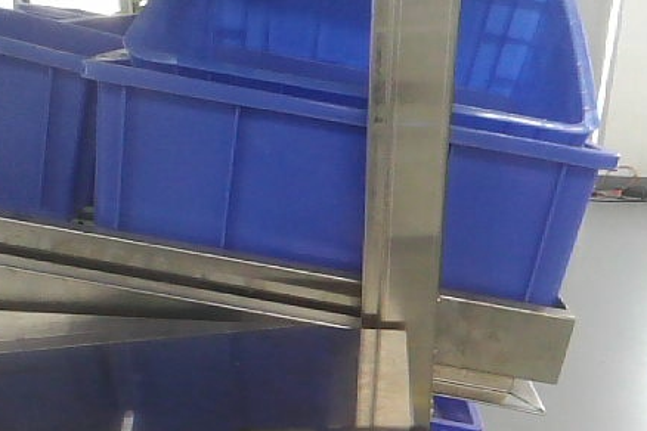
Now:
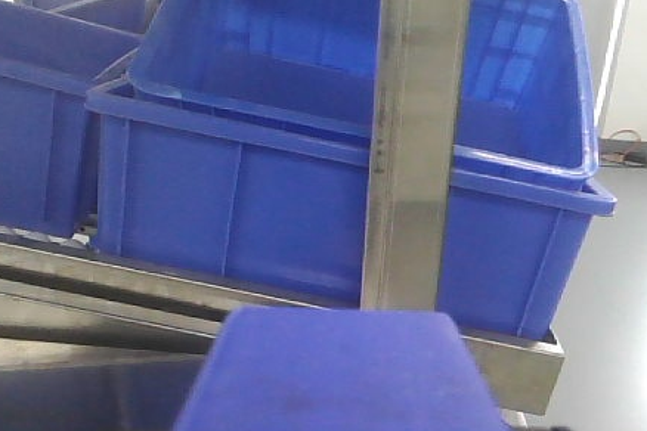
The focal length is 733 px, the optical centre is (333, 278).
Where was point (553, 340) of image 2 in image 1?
[562, 306]
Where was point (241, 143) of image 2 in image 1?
[239, 107]
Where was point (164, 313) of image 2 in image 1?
[163, 284]
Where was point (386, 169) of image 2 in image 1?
[384, 114]
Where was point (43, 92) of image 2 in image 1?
[40, 70]
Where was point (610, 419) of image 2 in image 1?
out of view
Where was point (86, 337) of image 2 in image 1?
[83, 310]
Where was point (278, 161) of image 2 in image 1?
[276, 126]
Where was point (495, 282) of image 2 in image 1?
[500, 245]
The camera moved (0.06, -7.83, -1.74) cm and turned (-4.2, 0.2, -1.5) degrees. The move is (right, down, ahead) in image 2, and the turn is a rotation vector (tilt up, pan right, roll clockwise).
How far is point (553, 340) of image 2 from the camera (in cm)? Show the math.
Match in image 1: (562, 306)
Lens distortion: small
Without the rotation = (562, 306) rotated by (4.2, -0.2, 1.5) degrees = (559, 258)
Disparity in y = 258 - 340 = -82 px
Pixels from centre = 258 - 278 = -20 px
Depth = (focal length * move down - pixels from centre * move ahead) / disparity = (733 * (-7.83) - (-20) * (-1.74)) / (-82) = (-5739.39 - 34.8) / (-82) = -5774.19 / (-82) = 70.4 cm
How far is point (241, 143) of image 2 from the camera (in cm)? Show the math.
Match in image 1: (239, 107)
Lens distortion: small
Without the rotation = (239, 107) rotated by (4.2, -0.2, 1.5) degrees = (240, 47)
Disparity in y = 47 - 143 = -96 px
Pixels from centre = 47 - 278 = -231 px
Depth = (focal length * move down - pixels from centre * move ahead) / disparity = (733 * (-7.83) - (-231) * (-1.74)) / (-96) = (-5739.39 - 401.94) / (-96) = -6141.33 / (-96) = 64.0 cm
